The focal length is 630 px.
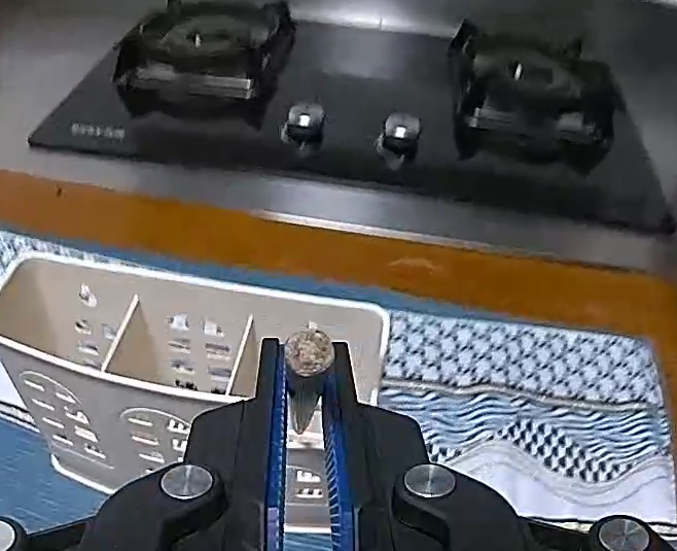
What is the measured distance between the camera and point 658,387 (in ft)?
1.450

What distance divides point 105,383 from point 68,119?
53.8 centimetres

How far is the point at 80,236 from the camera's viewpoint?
1.764ft

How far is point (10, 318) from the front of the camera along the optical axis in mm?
301

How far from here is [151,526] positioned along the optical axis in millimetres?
72

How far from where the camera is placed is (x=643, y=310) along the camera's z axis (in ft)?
1.706

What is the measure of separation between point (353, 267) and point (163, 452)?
0.272 meters

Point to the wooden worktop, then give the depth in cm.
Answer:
(196, 222), 56.8 cm

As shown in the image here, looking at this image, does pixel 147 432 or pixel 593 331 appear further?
pixel 593 331

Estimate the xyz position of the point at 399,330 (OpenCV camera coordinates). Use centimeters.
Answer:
(4.6, 4.1, 47.4)

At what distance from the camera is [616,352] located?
46.2 cm

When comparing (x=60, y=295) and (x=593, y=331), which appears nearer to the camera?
(x=60, y=295)

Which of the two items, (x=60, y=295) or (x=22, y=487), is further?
(x=22, y=487)

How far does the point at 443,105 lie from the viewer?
0.780m

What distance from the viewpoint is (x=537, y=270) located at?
0.551 meters

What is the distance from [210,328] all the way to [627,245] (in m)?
0.469

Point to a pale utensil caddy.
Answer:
(93, 367)

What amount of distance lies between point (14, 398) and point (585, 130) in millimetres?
682

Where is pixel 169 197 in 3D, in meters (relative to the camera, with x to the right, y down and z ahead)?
(-0.169, -0.077, 0.616)
